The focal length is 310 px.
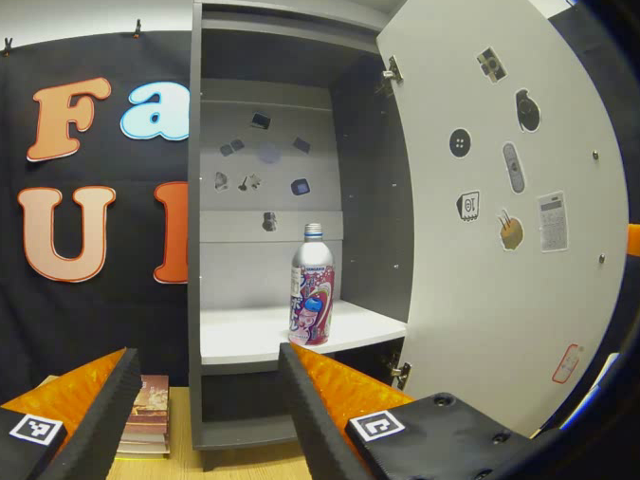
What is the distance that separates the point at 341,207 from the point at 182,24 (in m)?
0.944

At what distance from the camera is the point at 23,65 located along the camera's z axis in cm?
47.3

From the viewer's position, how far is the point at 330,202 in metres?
0.719

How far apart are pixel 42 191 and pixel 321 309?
2.584ft

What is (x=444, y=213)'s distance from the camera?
43.0 cm

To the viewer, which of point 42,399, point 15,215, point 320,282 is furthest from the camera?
point 15,215

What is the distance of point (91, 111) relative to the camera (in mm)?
614

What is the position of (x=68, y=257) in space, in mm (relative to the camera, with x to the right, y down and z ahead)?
(-642, 71, 591)

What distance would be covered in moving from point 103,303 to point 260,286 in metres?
0.433

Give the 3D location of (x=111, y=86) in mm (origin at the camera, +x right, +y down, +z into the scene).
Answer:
(-588, -537, 642)

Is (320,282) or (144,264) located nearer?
(320,282)

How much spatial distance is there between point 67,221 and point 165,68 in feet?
2.073

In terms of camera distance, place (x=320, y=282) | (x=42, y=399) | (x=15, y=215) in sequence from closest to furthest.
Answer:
(x=42, y=399), (x=320, y=282), (x=15, y=215)

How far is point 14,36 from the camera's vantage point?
427mm

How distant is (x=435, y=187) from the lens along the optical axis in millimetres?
442

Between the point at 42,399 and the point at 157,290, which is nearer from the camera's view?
the point at 42,399

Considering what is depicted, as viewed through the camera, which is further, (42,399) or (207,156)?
(207,156)

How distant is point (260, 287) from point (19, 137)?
2.834ft

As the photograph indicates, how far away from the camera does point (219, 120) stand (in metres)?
0.615

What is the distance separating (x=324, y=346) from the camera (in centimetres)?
41.4

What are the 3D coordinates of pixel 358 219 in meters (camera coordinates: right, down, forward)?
(0.086, -0.048, 0.662)

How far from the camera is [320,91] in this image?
0.735 m

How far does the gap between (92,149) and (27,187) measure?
23.7cm
